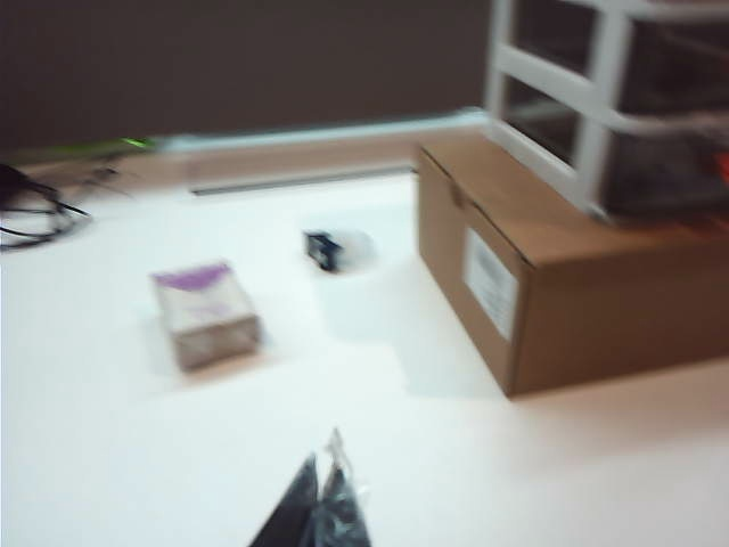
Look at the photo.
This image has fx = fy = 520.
What depth would a depth sensor at the camera report for the brown cardboard box seen at x=563, y=296 (inches)?
It's about 10.4 inches away.

Estimate the left/right move needed to align the gripper with the brown cardboard box seen at x=563, y=296. (Unit: inches)
4.1 inches to the right, roughly.

